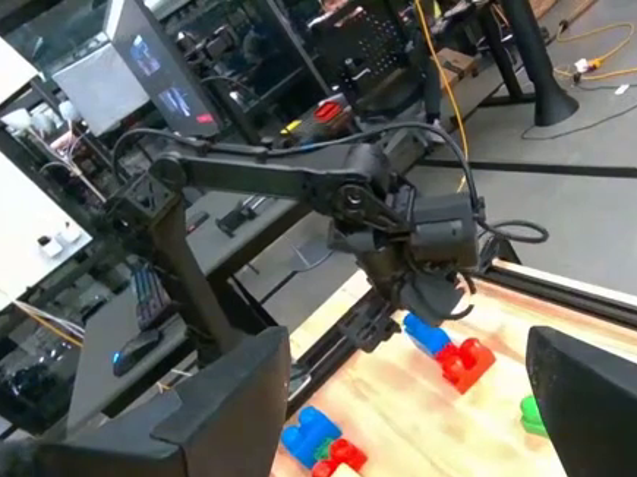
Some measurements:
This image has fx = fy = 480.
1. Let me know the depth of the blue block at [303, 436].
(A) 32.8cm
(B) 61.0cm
B
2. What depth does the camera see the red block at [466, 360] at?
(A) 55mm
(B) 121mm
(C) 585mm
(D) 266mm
C
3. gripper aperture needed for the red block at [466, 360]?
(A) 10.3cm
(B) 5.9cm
B
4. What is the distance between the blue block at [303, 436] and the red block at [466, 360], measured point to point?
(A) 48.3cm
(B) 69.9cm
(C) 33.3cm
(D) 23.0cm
D
